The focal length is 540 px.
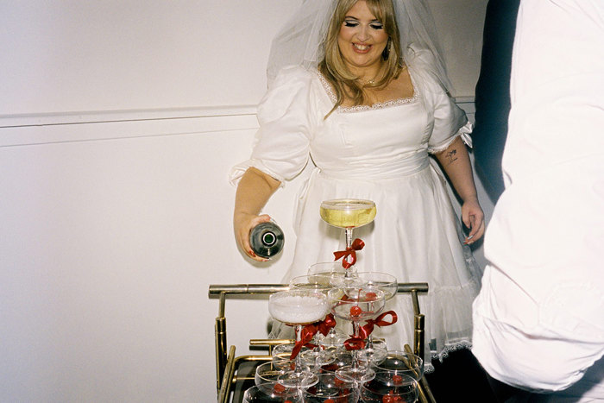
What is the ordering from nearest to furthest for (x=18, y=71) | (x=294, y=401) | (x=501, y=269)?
(x=501, y=269) → (x=294, y=401) → (x=18, y=71)

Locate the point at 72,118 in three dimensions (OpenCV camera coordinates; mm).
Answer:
(-694, -251, 1645)

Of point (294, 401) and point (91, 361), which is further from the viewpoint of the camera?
point (91, 361)

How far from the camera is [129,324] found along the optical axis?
181 cm

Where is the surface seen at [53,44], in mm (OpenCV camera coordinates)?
(-744, -469, 1622)

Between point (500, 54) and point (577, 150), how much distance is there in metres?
1.37

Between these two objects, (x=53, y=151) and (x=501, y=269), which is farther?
(x=53, y=151)

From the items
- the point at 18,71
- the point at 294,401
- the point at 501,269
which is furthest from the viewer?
the point at 18,71

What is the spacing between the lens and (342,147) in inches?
64.7

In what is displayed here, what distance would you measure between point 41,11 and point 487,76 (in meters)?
1.40

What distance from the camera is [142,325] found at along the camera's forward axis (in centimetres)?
182

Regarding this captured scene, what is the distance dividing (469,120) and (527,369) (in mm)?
1556

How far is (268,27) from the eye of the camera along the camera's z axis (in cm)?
177

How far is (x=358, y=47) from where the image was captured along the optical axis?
5.40 feet

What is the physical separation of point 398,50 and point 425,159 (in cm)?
36

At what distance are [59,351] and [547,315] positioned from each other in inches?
65.0

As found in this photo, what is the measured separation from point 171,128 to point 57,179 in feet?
1.25

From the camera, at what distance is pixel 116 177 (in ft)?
5.66

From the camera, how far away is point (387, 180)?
1.69 meters

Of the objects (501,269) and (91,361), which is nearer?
(501,269)

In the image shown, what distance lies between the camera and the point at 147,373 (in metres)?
1.85

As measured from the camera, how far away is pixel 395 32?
165 cm

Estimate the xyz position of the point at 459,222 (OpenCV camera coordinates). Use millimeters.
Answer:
(545, 72, 1879)
